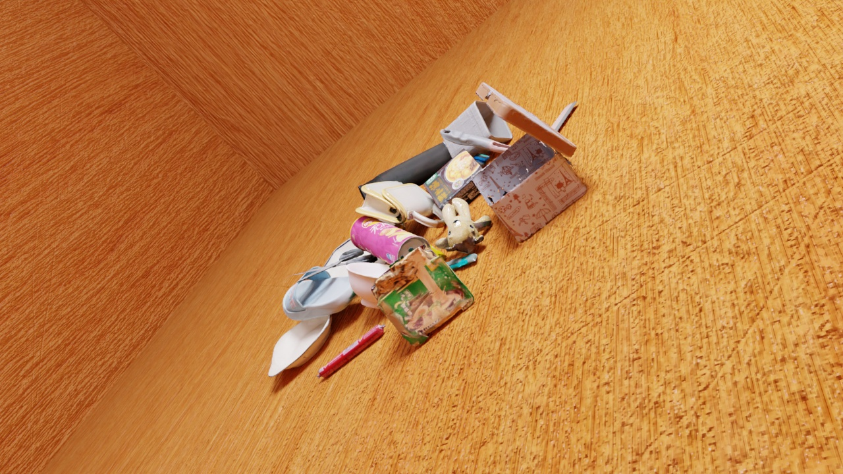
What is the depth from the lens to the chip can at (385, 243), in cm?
113.4
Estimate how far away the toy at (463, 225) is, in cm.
102.9
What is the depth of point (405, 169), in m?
1.324
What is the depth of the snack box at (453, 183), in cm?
120.7
